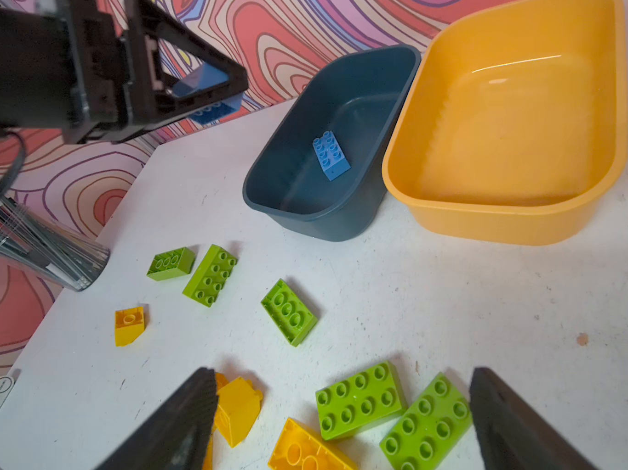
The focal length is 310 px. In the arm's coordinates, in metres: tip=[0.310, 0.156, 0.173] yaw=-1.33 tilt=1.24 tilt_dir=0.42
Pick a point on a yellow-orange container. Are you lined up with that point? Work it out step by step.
Yellow-orange container: at (505, 157)
Where the gripper would land if lowered vertically: (443, 443)
Gap right in the image ≈ 0.107 m
Gap up in the image ≈ 0.205 m
Image right, in the arm's axes = (cos(yaw), sin(yaw)) = (cos(-1.33), sin(-1.33)) = (0.238, -0.971)
Image up, in the arm's axes = (-sin(yaw), cos(yaw)) = (0.971, 0.238)
Move = gap right * image right + gap up * image up = 0.107 * (0.238, -0.971) + 0.205 * (0.971, 0.238) = (0.225, -0.055) m
New position = tip + move = (0.310, 0.156) + (0.225, -0.055) = (0.535, 0.101) m
Distance to move = sqrt(0.225^2 + (-0.055)^2) = 0.232 m
Lined up (within 0.02 m)? 0.232 >= 0.02, so no
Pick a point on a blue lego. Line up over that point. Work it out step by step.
Blue lego: at (333, 162)
Where the gripper would land if lowered vertically: (443, 443)
Gap right in the image ≈ -0.069 m
Gap up in the image ≈ 0.269 m
Image right, in the arm's axes = (cos(yaw), sin(yaw)) = (cos(-1.33), sin(-1.33)) = (0.238, -0.971)
Image up, in the arm's axes = (-sin(yaw), cos(yaw)) = (0.971, 0.238)
Move = gap right * image right + gap up * image up = -0.069 * (0.238, -0.971) + 0.269 * (0.971, 0.238) = (0.245, 0.131) m
New position = tip + move = (0.310, 0.156) + (0.245, 0.131) = (0.555, 0.287) m
Distance to move = sqrt(0.245^2 + 0.131^2) = 0.278 m
Lined up already (within 0.02 m)? 0.278 >= 0.02, so no
